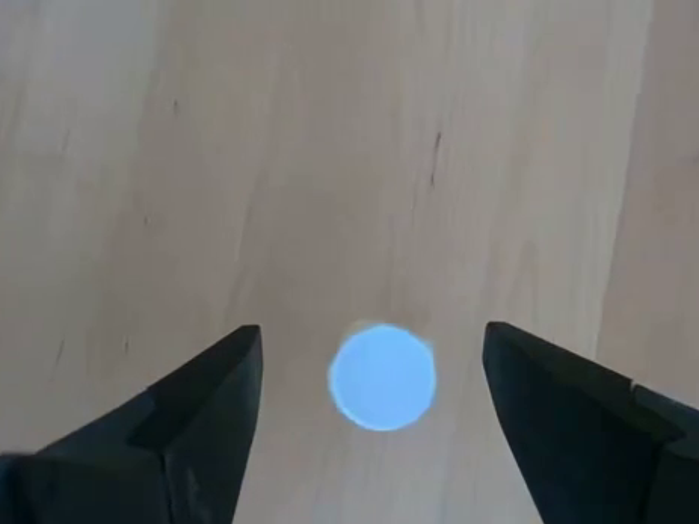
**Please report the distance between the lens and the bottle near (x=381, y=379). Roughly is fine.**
0.12 m

